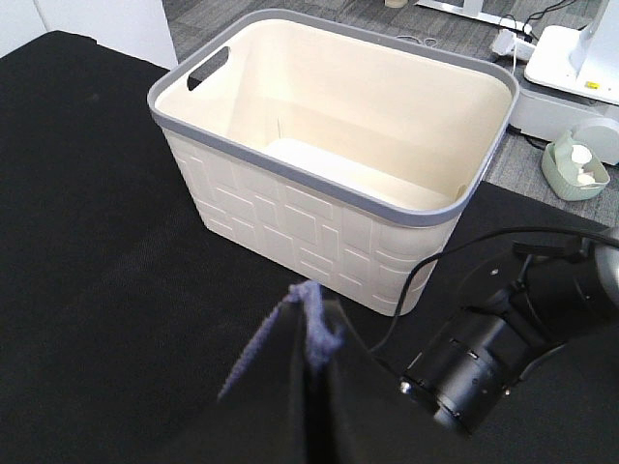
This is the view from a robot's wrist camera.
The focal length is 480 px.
The camera sees point x=45, y=21 at a depth of 110.8 cm.
The real-world distance between point x=123, y=212 and point x=391, y=158 is approximately 39.8 cm.
Of the two, point x=253, y=333 and point x=277, y=112, the farther is point x=277, y=112.
In this photo, of point x=183, y=328 and point x=123, y=212, the more distant one is point x=123, y=212.
The distance between the camera and point x=433, y=105 comes out to 61.9 cm.
